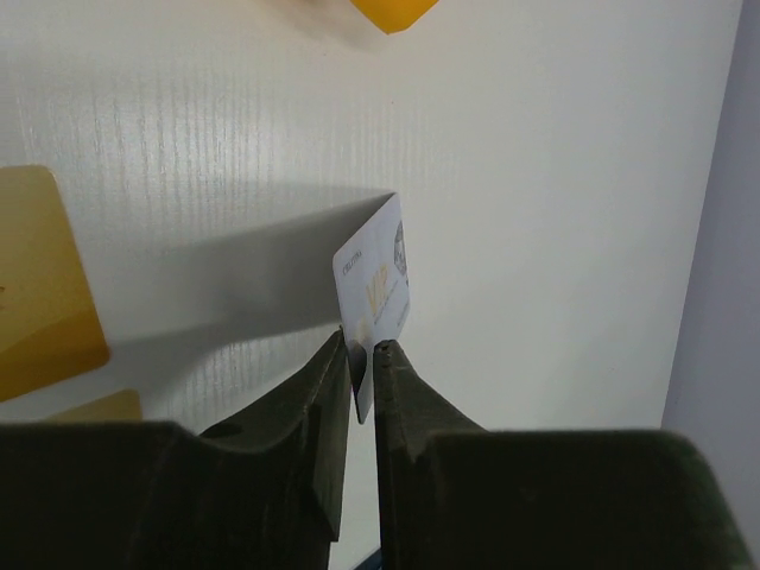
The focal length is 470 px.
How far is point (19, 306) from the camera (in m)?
0.111
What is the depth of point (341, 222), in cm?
17.6
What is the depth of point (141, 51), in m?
0.119
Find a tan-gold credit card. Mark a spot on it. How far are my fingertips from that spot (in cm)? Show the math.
Where the fingertips would meet: at (363, 349), depth ≈ 14.9 cm
Tan-gold credit card: at (51, 333), depth ≈ 11.7 cm
Forward = object depth − fingertip depth = 11.7 − 14.9 = -3.2 cm
Right of the fingertips ≈ -7.8 cm
Down from the fingertips ≈ -0.8 cm
Total distance = √(forward² + right² + down²) = √((-3.2)² + (-7.8)² + (-0.8)²) = 8.5 cm
